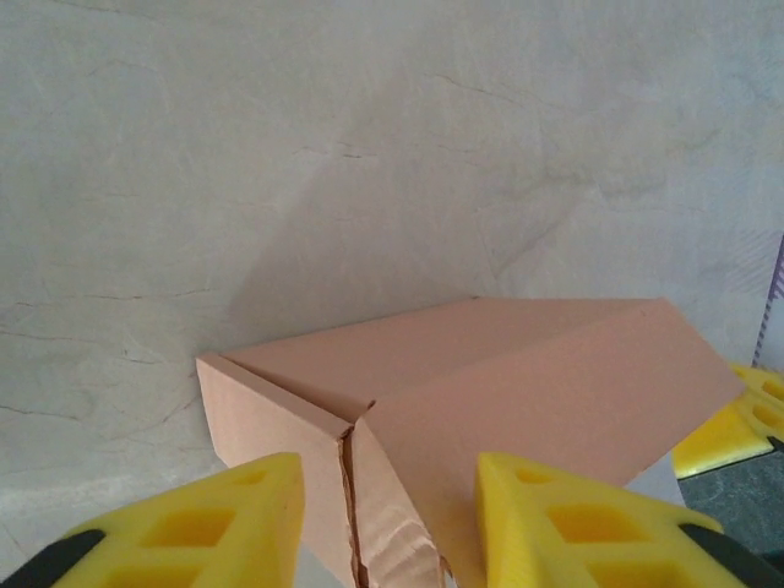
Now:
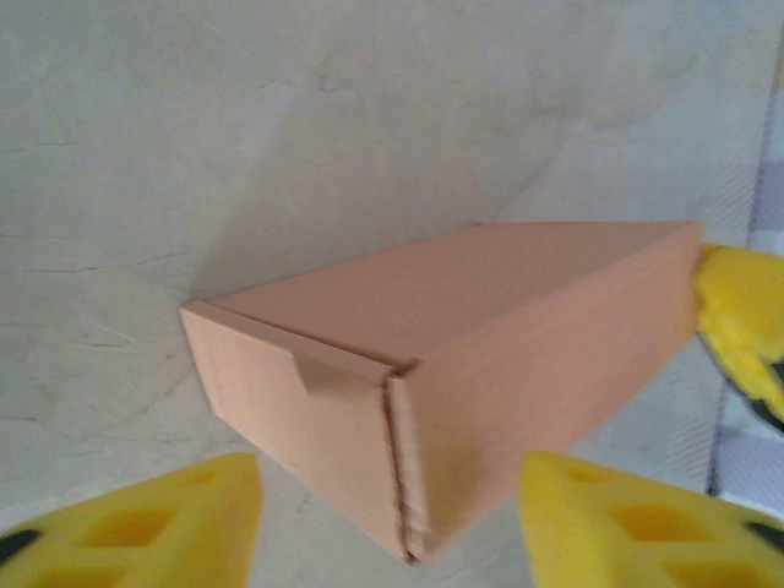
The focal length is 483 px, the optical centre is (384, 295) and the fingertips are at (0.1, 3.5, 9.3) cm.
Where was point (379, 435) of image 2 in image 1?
[338, 480]
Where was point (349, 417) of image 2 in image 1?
[318, 463]
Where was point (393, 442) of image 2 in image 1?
[349, 485]
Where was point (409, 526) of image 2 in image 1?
[361, 561]
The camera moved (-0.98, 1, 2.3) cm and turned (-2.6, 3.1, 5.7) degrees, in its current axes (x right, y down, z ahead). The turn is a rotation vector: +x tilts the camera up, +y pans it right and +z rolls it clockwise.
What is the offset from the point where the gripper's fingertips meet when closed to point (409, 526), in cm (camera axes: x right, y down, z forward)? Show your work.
In image 1: (361, 561)
Lens distortion: small
With the camera's turn undone = (361, 561) rotated by (2.6, -3.1, -5.7) degrees = (361, 536)
Parallax in x = 361 - 409 = -48 px
Pixels from centre = 361 - 384 = -23 px
Depth = (focal length × move right - pixels from centre × move ahead) / parallax = (483 × (-0.98) - (-23) × 2.3) / (-48) = (-473.34 - (-52.9)) / (-48) = -420.44 / (-48) = 8.8 cm
Right of the camera = (x - centre x) × depth / focal length = (409 - 384) × 8.8 / 483 = 0.5 cm
Down from the camera = (y - centre y) × depth / focal length = (526 - 295) × 8.8 / 483 = 4.2 cm
Offset = (right, down, depth) - fingertips = (0.5, 4.2, 8.8) - (0.1, 3.5, 9.3) = (0.4, 0.7, -0.5) cm
Would closing now pinch that exact spot? yes
